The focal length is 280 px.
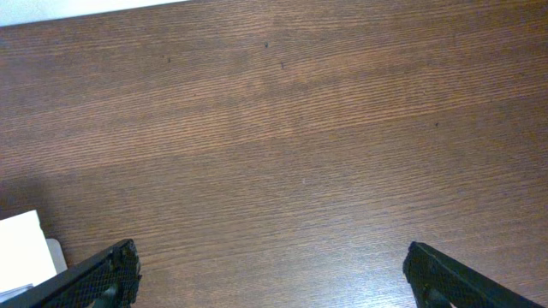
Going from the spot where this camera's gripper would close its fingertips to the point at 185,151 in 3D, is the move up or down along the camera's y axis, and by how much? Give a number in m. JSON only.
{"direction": "up", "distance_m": 0.037}

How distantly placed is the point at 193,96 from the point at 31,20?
173 mm

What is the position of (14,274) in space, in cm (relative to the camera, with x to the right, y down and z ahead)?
(-23.6, 11.1, 25.3)

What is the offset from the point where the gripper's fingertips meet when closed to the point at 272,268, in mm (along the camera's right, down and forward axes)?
(1, 74, 166)

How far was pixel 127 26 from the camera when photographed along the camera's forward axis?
26.9cm

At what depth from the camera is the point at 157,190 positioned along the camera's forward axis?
262mm

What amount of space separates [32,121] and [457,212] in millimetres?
418

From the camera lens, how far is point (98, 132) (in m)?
0.264

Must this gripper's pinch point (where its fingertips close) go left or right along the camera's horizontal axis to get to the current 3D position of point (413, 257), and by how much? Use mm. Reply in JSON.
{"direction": "right", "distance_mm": 47}

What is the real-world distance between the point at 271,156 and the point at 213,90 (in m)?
0.084

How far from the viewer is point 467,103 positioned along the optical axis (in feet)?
0.898

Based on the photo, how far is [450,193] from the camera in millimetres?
269

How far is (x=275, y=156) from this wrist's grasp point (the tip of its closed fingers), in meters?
0.175

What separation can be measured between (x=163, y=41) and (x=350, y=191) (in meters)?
0.233

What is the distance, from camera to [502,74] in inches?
10.87

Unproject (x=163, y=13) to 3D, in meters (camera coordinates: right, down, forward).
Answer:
(-0.106, -0.137, 0.271)

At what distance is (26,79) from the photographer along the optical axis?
26.4cm

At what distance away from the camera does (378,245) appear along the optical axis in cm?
26.5

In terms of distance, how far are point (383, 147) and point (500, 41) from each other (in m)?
0.163

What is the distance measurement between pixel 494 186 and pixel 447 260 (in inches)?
10.15

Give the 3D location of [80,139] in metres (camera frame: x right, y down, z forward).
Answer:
(-0.183, -0.012, 0.263)

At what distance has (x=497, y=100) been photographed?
0.901ft
